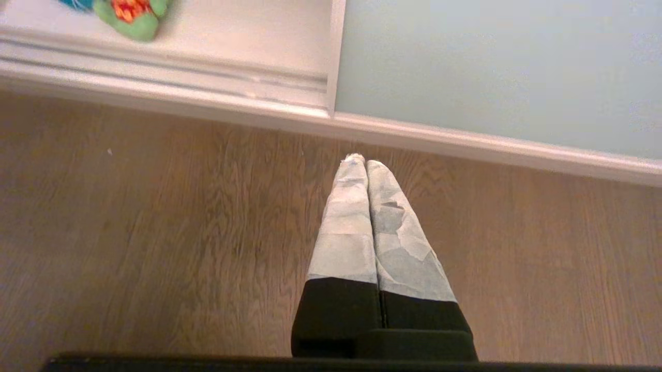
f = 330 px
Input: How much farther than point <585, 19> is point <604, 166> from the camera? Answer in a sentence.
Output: The distance from the camera to point <604, 166> exceeds that to point <585, 19> by 325 millimetres.
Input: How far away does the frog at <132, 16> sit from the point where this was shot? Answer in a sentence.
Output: The depth of the frog at <132, 16> is 666 millimetres.
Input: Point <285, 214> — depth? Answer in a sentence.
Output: From the look of it, point <285, 214> is 712 millimetres from the camera.
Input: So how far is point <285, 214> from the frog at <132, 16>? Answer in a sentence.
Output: Point <285, 214> and the frog at <132, 16> are 509 millimetres apart.
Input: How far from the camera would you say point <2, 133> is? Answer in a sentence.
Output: Point <2, 133> sits 721 millimetres from the camera.
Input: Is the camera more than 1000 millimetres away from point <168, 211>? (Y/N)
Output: N.
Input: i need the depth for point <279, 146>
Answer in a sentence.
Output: In camera coordinates, point <279, 146> has a depth of 757 millimetres.
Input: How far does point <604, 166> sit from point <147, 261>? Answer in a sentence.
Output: The distance from point <147, 261> to point <604, 166> is 1003 millimetres.
